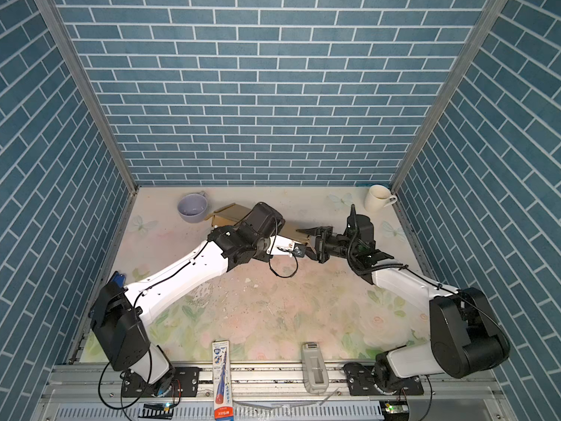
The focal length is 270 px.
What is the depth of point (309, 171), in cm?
121.5
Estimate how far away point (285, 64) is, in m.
0.87
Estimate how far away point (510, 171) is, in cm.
71.1
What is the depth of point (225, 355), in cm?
78.7
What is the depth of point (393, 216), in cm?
114.7
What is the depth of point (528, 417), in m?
1.30
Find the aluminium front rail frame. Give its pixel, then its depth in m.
(269, 396), 0.736 m
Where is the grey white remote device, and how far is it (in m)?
(315, 378), 0.719 m
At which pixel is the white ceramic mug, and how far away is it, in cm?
(378, 197), 109.2 cm
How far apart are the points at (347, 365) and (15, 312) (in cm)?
85.7
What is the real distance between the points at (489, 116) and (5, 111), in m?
1.24
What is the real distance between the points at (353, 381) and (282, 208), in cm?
65.7
